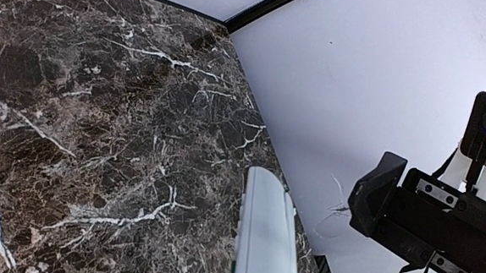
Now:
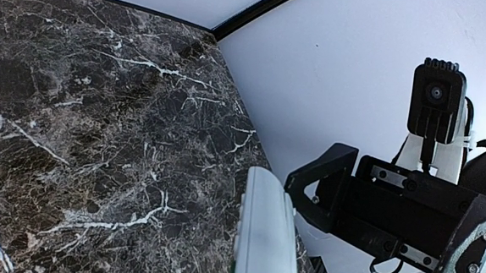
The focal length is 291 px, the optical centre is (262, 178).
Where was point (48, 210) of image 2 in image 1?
[53, 204]
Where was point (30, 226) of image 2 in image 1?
[34, 220]
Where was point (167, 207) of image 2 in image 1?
[175, 203]
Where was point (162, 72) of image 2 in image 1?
[173, 63]
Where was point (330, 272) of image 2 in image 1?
[334, 271]
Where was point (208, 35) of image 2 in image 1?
[221, 27]
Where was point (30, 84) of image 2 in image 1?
[37, 73]
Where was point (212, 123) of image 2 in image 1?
[222, 118]
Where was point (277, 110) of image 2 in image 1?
[288, 106]
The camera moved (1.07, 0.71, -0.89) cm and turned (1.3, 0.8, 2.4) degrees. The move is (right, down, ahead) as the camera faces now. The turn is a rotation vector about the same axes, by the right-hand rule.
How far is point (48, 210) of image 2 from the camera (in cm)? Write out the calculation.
In image 1: (53, 204)
Lens distortion: too large to triangulate
Depth by eye: about 23.8 cm
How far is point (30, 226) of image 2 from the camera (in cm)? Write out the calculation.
In image 1: (34, 220)
Lens distortion: too large to triangulate
Depth by eye: about 21.5 cm
